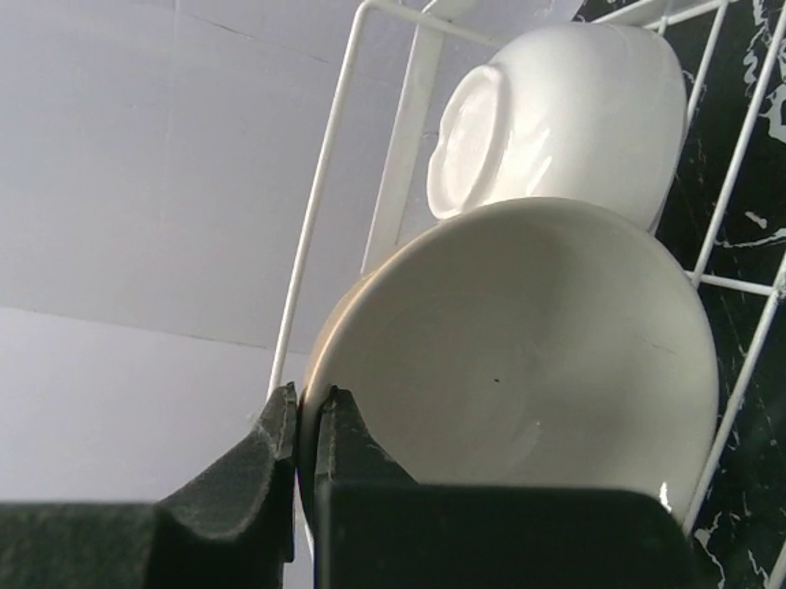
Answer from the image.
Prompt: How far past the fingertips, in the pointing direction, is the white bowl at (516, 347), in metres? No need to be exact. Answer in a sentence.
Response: Along where the gripper points, the separation between its tips and the white bowl at (516, 347) is 0.02 meters.

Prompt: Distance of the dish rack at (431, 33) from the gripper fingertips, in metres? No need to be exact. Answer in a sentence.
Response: The separation between the fingertips and the dish rack measures 0.20 meters.

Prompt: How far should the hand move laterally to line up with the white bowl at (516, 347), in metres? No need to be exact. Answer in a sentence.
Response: The horizontal offset in the image from the tool tip to the white bowl at (516, 347) is 0.06 meters to the right.

